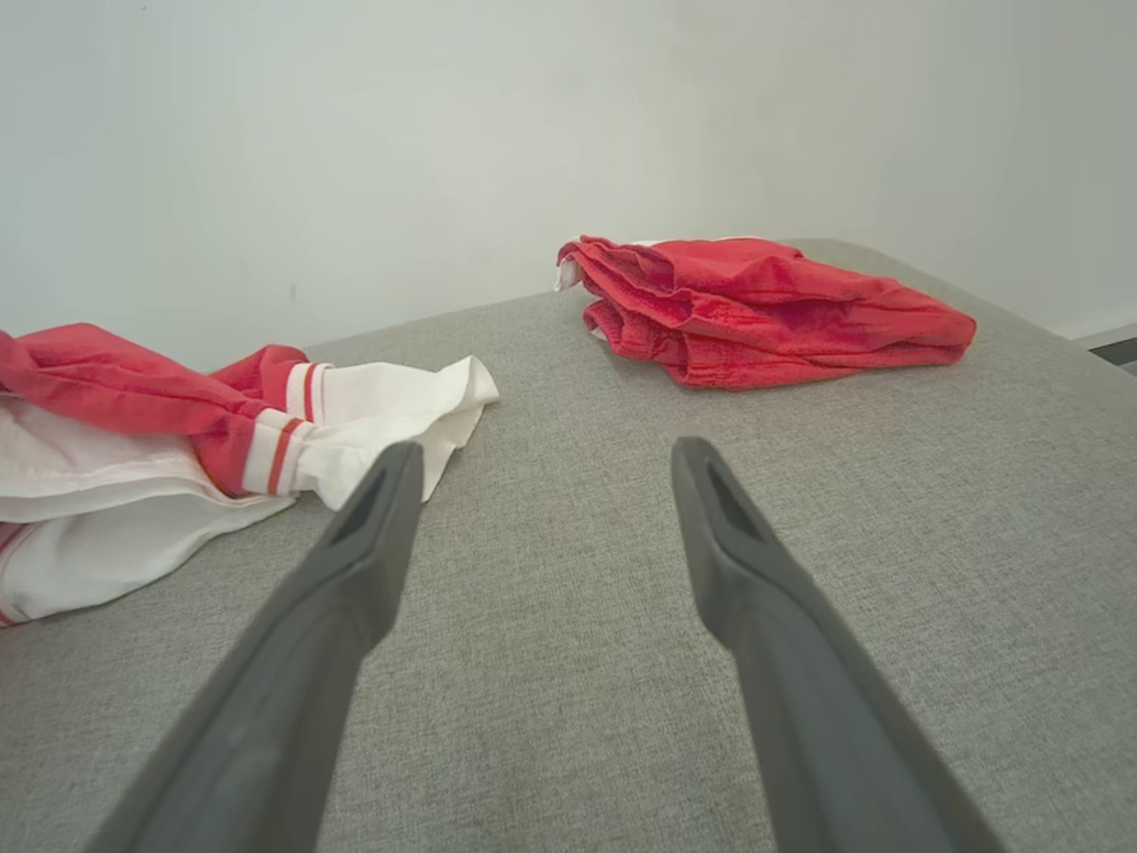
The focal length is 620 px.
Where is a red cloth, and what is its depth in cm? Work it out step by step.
Position in the image: (724, 309)
Edges: (586, 311), (968, 317)
Apparent span = sqrt((968 - 586)**2 + (317 - 311)**2) = 382 px
Physical span ~ 18.8 cm
Distance = focal length * physical span / apparent span = 620 * 18.8 / 382 = 30.5 cm
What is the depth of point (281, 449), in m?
0.24
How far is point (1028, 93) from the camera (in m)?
0.60
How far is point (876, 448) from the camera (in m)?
0.26
